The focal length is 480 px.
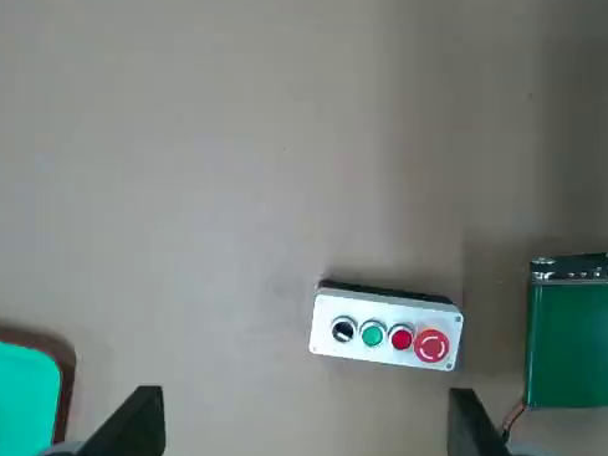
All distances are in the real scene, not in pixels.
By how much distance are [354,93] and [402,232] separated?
0.177m

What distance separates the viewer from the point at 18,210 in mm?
622

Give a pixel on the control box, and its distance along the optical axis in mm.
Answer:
(386,332), 539 mm

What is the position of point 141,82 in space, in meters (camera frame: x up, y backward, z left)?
(0.173, -0.589, 0.192)

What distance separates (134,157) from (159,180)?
0.134ft

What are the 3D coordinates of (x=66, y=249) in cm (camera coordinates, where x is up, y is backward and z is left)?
(-2.7, -62.6, 29.8)

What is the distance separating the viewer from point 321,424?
63.7 centimetres

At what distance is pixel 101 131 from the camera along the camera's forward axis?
1.970ft

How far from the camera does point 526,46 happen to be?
0.551 m

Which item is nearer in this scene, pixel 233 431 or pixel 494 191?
pixel 494 191

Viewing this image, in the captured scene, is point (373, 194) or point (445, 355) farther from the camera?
point (373, 194)

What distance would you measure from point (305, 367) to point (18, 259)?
1.282 ft

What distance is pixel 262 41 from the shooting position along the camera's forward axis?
22.51 inches

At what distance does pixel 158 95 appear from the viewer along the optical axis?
0.589 m

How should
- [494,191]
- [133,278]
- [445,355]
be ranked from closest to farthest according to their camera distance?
[445,355] < [494,191] < [133,278]

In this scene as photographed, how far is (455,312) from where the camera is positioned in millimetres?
539

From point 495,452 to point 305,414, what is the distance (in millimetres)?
571

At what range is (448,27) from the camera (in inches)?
21.82
